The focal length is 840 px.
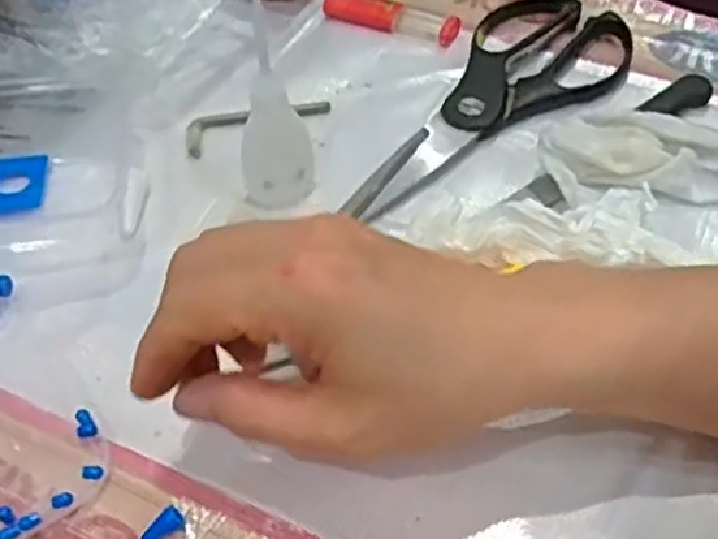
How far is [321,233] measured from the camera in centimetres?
26.6

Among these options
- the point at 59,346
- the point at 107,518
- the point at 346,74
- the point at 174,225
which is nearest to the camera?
the point at 107,518

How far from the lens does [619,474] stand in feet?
1.04

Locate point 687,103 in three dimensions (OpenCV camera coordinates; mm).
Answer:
(179, -90, 466)

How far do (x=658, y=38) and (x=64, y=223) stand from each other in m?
0.35

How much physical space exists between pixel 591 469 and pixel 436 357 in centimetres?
10.2

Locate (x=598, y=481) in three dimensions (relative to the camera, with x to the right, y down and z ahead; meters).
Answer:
(0.092, 0.081, 0.315)

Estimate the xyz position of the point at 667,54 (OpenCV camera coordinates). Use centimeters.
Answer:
(17.9, -12.4, 49.7)

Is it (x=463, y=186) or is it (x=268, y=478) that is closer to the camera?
(x=268, y=478)

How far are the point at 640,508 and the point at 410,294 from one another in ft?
0.43

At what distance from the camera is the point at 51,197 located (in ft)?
1.41

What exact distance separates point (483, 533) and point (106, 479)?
14.5cm

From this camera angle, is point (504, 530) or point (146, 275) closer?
point (504, 530)

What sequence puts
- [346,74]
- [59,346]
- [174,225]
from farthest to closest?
[346,74], [174,225], [59,346]

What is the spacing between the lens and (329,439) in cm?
26.1

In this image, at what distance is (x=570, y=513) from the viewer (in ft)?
1.00

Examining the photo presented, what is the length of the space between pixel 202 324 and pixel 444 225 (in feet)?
0.50

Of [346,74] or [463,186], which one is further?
[346,74]

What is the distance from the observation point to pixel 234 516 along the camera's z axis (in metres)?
0.31

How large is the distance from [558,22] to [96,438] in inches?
14.06

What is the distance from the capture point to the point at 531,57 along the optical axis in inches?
19.29

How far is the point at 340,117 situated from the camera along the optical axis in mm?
468

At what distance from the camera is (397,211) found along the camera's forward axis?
0.41 meters
